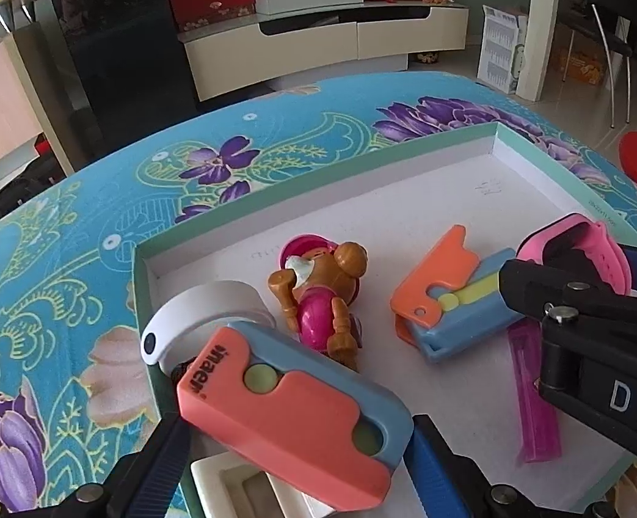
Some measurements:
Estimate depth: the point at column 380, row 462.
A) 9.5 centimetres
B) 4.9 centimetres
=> A)
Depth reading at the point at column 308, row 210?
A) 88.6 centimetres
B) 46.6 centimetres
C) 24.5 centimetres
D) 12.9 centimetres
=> C)
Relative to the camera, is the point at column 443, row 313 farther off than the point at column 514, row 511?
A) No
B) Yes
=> B)
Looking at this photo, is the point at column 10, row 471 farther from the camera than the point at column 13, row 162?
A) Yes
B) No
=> B)
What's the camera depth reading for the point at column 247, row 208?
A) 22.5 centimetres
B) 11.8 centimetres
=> A)
